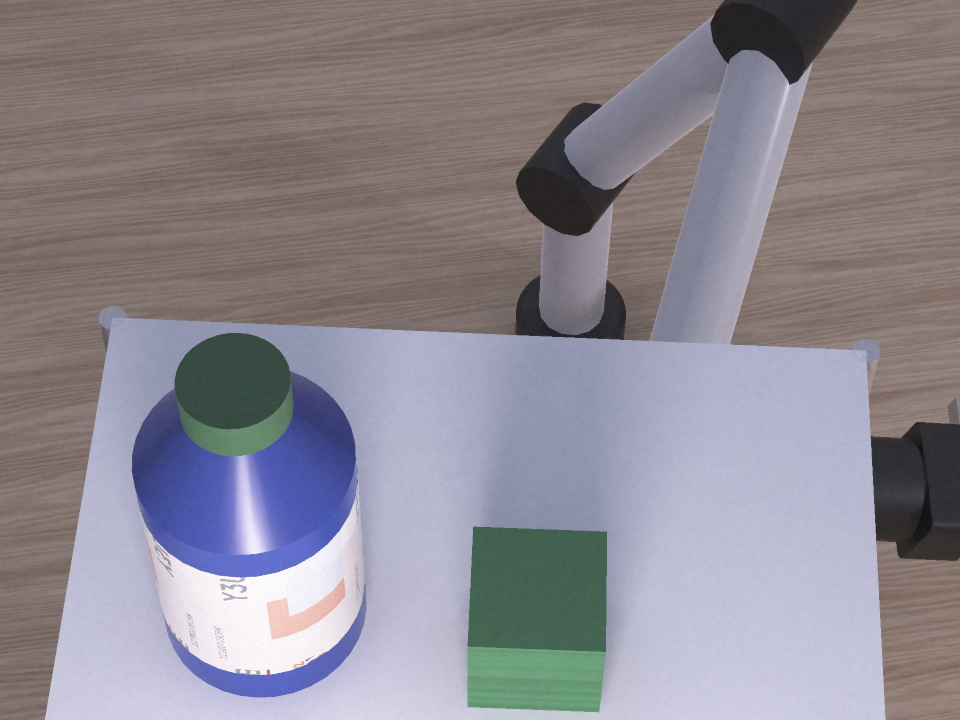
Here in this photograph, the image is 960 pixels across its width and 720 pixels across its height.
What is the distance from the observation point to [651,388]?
75.2 cm

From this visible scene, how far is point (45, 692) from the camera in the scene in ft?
4.459

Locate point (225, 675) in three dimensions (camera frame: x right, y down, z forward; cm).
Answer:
(-7.4, 9.2, 68.2)

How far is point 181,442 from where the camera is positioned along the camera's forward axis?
0.616 metres

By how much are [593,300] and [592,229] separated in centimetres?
7.5

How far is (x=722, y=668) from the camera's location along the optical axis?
2.286ft

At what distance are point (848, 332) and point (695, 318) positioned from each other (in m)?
0.342

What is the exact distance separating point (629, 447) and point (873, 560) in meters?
0.084

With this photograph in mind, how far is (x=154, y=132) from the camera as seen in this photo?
1.595m

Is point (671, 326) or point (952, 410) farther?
point (952, 410)

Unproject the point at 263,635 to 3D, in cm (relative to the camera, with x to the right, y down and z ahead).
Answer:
(-6.1, 7.7, 65.8)

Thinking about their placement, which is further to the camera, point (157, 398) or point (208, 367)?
point (157, 398)

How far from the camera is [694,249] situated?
1.181 meters

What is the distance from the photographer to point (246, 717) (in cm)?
68.7

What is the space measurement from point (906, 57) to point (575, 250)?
0.376 meters

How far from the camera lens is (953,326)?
59.39 inches

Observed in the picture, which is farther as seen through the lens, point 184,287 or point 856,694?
point 184,287

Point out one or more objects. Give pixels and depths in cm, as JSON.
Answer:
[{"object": "cube", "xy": [537, 619], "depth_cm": 66.2}]
